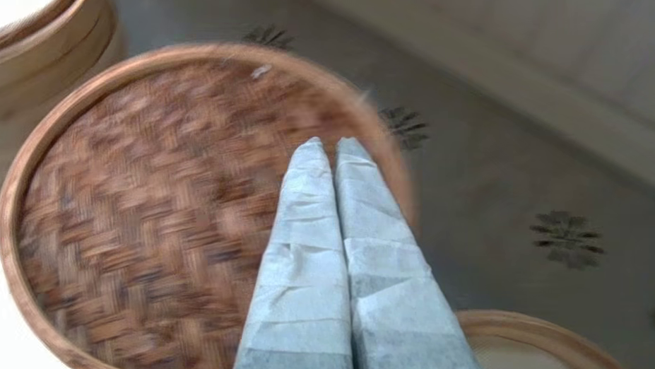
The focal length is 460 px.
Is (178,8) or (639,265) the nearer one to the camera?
(639,265)

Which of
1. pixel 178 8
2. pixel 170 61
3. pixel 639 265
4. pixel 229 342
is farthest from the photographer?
pixel 178 8

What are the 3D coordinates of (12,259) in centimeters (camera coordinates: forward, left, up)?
(26.6, 19.4, -4.6)

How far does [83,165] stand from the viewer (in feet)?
1.022

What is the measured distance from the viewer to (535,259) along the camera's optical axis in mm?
556

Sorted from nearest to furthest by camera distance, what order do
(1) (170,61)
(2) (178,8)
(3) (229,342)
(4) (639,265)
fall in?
1. (3) (229,342)
2. (1) (170,61)
3. (4) (639,265)
4. (2) (178,8)

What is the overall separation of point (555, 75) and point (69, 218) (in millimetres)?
672

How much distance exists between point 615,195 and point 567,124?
0.390 feet

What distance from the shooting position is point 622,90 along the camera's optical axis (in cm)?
65.2

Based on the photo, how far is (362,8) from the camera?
0.784 meters

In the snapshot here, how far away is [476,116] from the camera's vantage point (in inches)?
26.47

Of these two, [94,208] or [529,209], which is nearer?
[94,208]

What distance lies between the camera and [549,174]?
2.032 feet

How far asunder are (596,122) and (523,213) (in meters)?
0.199

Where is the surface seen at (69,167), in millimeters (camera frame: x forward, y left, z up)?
(311, 184, 12)

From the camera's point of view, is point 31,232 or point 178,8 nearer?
point 31,232

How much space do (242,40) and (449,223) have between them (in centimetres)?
44.1

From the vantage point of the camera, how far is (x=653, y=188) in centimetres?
61.2

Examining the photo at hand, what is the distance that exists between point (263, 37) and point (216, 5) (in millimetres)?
125

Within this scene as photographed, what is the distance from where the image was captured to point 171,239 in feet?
0.937

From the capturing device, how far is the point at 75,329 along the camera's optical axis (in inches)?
10.06

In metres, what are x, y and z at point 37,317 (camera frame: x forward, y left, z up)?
(0.249, 0.165, -0.076)

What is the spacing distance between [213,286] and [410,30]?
615 millimetres
